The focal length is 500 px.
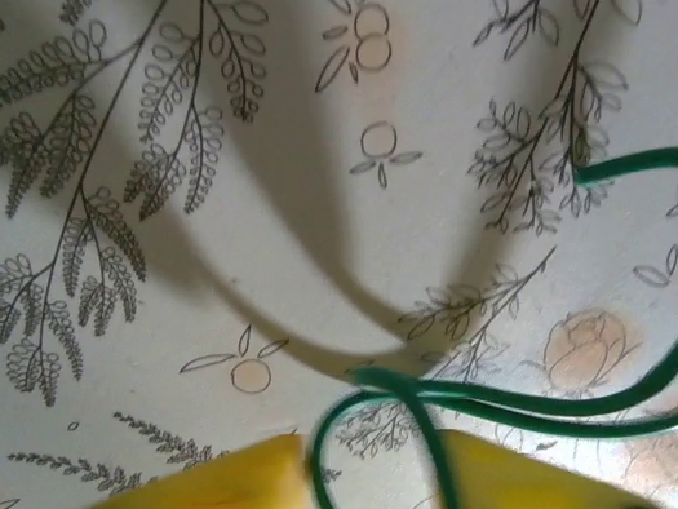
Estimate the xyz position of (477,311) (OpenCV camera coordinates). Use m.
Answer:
(0.026, 0.011, 0.092)

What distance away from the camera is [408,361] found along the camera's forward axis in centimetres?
9.7

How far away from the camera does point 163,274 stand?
0.09 metres

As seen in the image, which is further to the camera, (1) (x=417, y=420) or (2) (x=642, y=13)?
(1) (x=417, y=420)

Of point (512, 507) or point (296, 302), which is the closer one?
point (512, 507)

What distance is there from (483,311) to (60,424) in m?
0.09

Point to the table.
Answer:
(332, 132)

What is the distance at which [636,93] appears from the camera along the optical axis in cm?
7.5

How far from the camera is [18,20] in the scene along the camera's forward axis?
2.89 inches

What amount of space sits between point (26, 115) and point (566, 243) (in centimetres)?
8.9

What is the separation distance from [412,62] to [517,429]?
77mm

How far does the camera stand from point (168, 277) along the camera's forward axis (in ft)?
0.30

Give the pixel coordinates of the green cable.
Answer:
(563,408)

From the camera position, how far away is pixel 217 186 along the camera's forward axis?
0.272ft

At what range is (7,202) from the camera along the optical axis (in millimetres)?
85

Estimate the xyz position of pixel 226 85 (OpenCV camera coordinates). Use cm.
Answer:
(-1.7, -2.5, 7.6)

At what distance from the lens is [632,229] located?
0.08m
